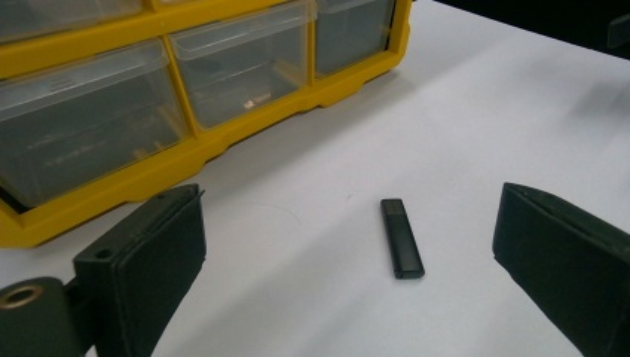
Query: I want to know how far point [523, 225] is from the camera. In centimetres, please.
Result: Looks like 8.1 centimetres.
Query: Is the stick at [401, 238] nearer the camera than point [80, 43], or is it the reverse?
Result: The closer one is point [80, 43].
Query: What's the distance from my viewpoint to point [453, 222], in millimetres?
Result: Estimated at 234 millimetres.
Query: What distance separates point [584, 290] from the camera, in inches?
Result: Estimated at 2.6 inches.
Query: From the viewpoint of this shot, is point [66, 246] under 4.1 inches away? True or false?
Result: false
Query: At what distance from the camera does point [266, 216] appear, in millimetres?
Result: Roughly 234 millimetres.
